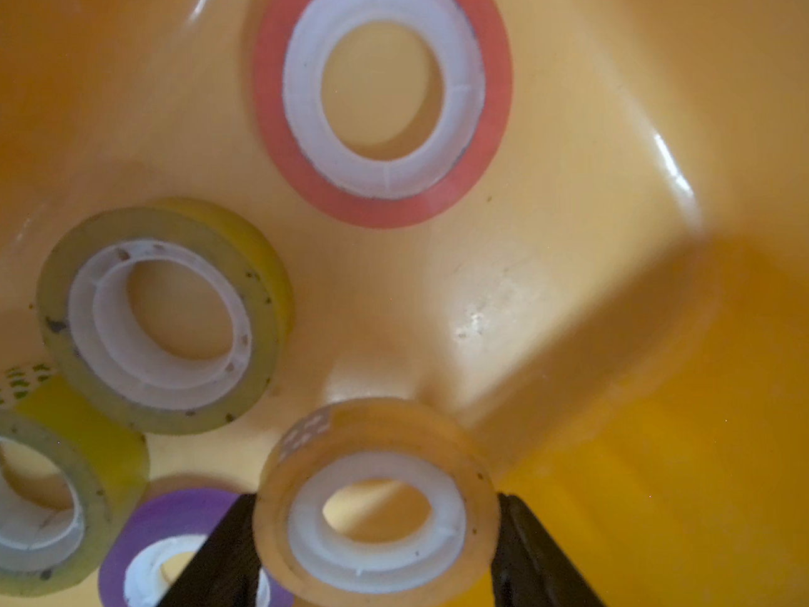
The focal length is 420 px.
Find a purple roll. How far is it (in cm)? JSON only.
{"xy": [155, 537], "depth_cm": 11.1}
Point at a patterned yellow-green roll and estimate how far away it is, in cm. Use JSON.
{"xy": [19, 499], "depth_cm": 11.1}
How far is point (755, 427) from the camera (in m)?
0.097
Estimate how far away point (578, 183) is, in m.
0.102
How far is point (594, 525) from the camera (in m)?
0.104
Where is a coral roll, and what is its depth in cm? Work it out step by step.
Location: (382, 76)
Endpoints: (253, 78), (512, 78)
Apparent size = 512 - 253 = 259 px
Physical size ≈ 5.6 cm
Distance from the camera = focal length * physical size / apparent size = 420 * 5.6 / 259 = 9.1 cm
